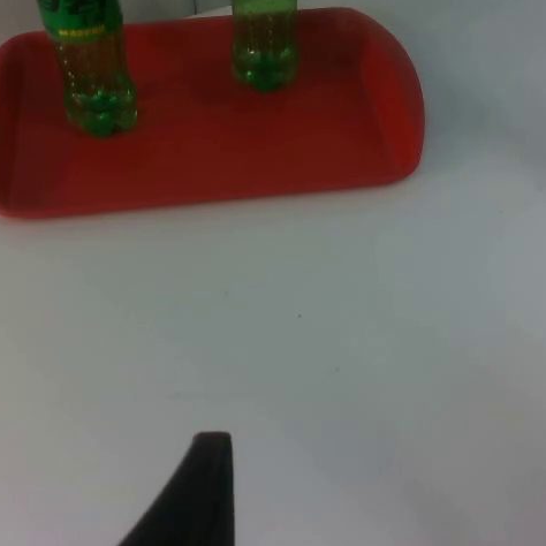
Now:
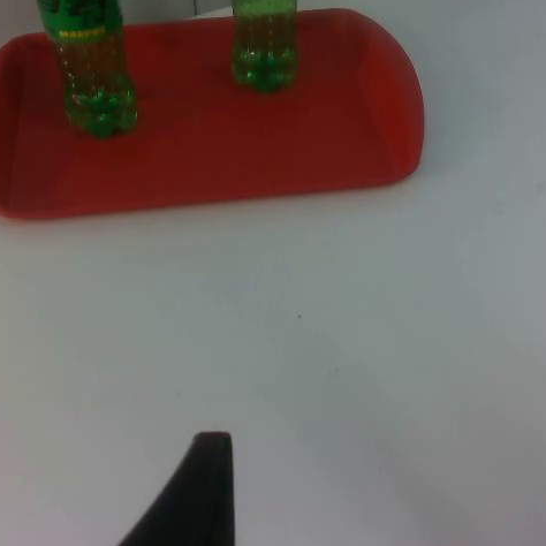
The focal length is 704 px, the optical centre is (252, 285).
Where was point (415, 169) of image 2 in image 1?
[415, 169]
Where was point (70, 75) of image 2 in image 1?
[70, 74]
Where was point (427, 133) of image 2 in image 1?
[428, 132]
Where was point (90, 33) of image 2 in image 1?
[90, 32]
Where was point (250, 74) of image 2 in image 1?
[250, 73]
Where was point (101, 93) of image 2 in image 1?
[101, 92]
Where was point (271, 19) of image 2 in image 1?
[271, 17]
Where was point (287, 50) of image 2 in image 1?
[287, 49]
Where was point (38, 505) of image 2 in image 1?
[38, 505]
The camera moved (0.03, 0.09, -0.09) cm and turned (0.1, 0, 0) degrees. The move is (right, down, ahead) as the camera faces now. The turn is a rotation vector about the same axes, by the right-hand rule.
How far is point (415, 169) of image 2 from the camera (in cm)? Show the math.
Same point in image 1: (415, 169)
Lens distortion: small
Without the rotation = (415, 169) rotated by (-0.1, 0, 0) degrees = (415, 170)
Disparity in y = 170 − 169 = 1 px, too small to triangulate
Depth by eye ≈ 56.9 cm
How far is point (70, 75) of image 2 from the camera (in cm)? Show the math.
Same point in image 1: (70, 74)
Lens distortion: small
Without the rotation = (70, 74) rotated by (-0.1, 0, 0) degrees = (70, 75)
Disparity in x = 70 − 70 = 0 px, too small to triangulate
Depth by eye ≈ 56.9 cm
